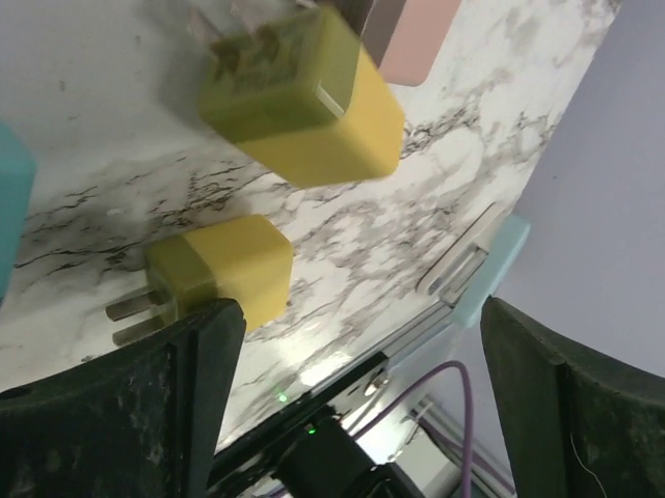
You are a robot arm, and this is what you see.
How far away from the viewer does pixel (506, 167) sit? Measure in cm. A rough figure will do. 34 centimetres.
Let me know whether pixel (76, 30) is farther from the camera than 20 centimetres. No.
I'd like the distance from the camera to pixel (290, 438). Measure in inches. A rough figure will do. 13 inches.
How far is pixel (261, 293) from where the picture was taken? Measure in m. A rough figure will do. 0.16 metres.
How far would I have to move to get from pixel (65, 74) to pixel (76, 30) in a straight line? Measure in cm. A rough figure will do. 1 centimetre.
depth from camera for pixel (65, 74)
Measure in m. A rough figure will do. 0.11 metres.
